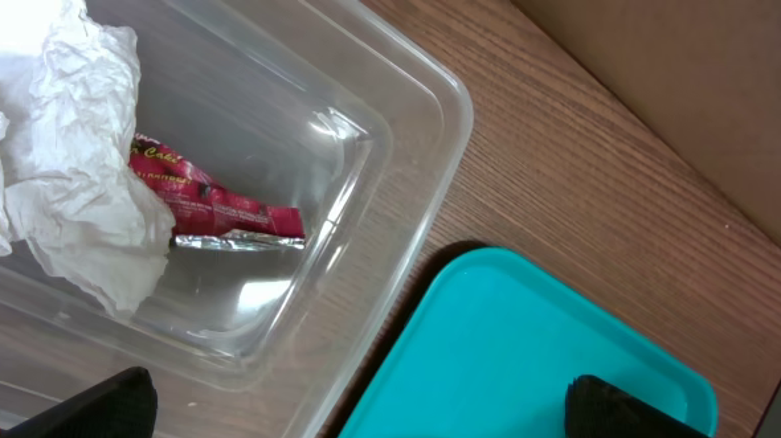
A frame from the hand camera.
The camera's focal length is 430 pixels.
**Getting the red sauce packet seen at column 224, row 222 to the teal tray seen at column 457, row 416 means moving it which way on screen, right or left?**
Right

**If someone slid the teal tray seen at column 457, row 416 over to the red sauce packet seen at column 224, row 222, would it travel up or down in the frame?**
Up

